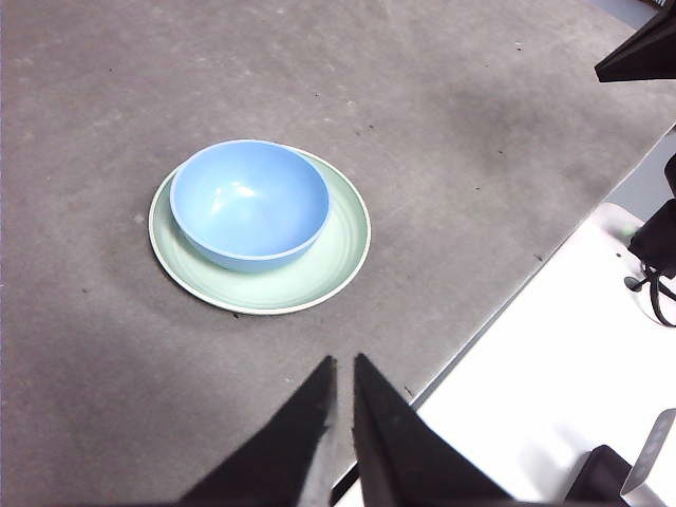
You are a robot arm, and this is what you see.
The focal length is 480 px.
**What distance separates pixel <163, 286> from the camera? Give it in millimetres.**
Around 413 millimetres.

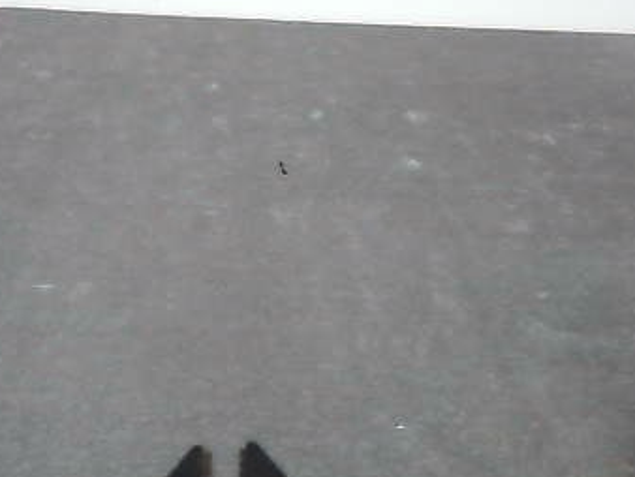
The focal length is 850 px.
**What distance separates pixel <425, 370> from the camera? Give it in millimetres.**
Around 337 millimetres.

